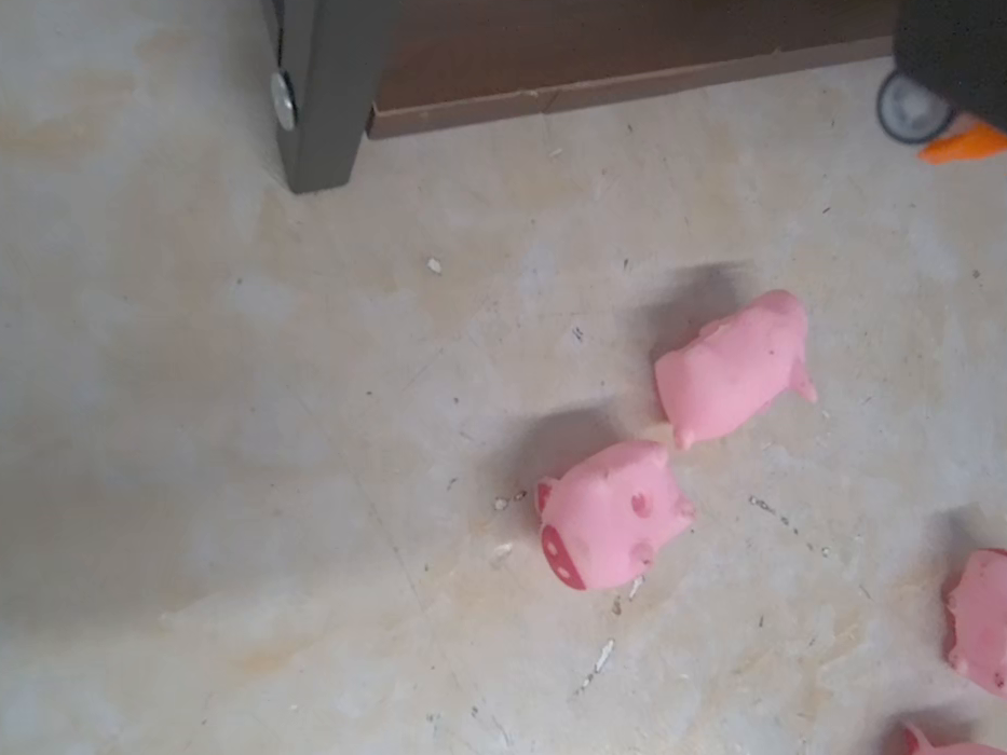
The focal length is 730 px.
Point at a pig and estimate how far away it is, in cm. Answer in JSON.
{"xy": [735, 368], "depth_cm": 19.2}
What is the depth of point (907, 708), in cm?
23.9
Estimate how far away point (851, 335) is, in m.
0.238
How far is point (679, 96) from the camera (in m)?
0.222
